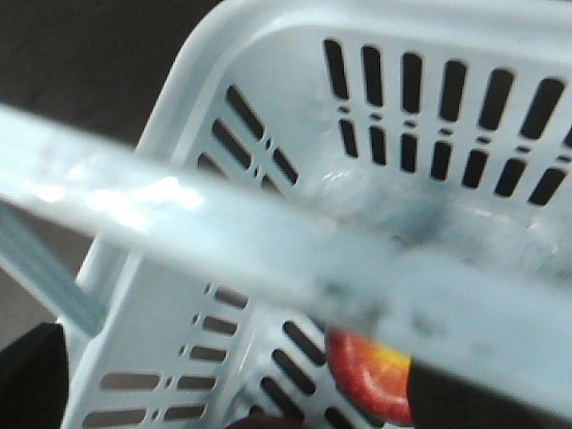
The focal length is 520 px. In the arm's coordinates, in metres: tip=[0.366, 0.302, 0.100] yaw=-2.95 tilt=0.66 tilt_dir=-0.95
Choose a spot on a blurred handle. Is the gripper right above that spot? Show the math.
Blurred handle: pixel (221, 260)
Where the gripper would land: (326, 359)
Gap right in the image ≈ 0.011 m (measured parallel to the ground, though from here the point appears left of the landing spot)
Gap up in the image ≈ 0.016 m
Image right, in the arm's axes = (cos(yaw), sin(yaw)) = (cos(-2.95), sin(-2.95)) = (-0.982, -0.190)
Image up, in the arm's axes = (-sin(yaw), cos(yaw)) = (0.190, -0.982)
Move = gap right · image right + gap up · image up = 0.011 · (-0.982, -0.190) + 0.016 · (0.190, -0.982) = (-0.008, -0.018) m
New position = tip + move = (0.366, 0.302) + (-0.008, -0.018) = (0.358, 0.284) m
Distance to move = √((-0.008)² + (-0.018)²) = 0.01970 m
Lined up (within 0.02 m)? 0.01970 < 0.02, so yes
